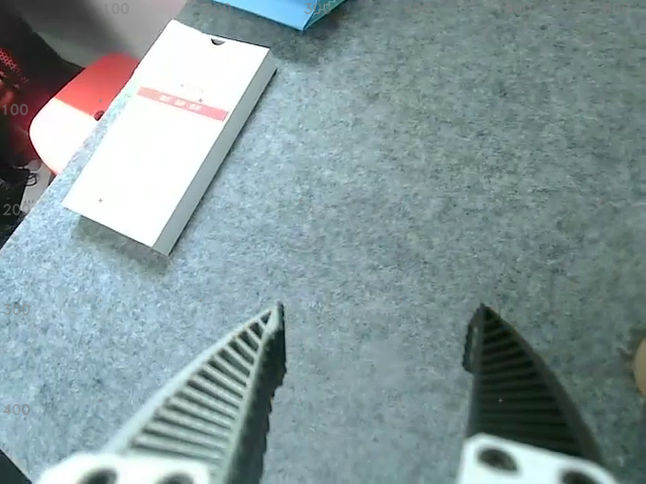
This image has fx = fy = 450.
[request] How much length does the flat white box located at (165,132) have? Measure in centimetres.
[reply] 18.2 cm.
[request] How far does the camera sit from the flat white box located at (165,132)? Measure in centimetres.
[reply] 36.2 cm.
